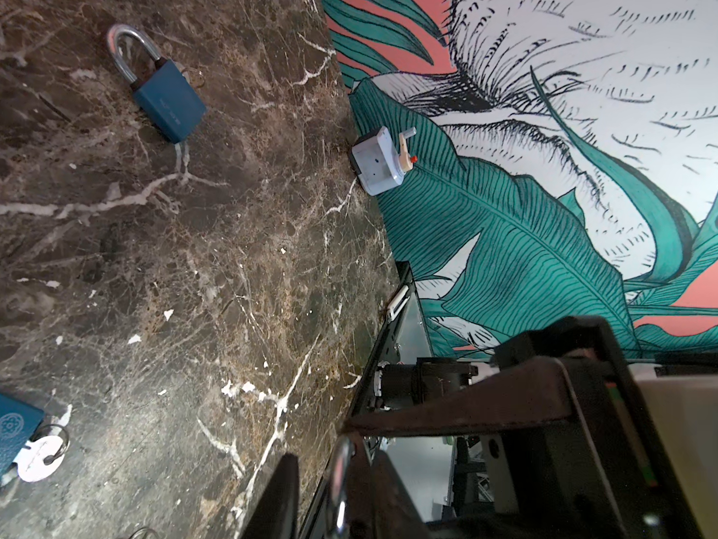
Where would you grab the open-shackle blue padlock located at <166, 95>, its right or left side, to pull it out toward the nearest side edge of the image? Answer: left
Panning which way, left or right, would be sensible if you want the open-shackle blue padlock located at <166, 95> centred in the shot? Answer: left
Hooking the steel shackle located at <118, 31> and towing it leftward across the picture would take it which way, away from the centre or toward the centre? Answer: away from the centre
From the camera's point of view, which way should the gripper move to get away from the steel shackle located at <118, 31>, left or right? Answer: right
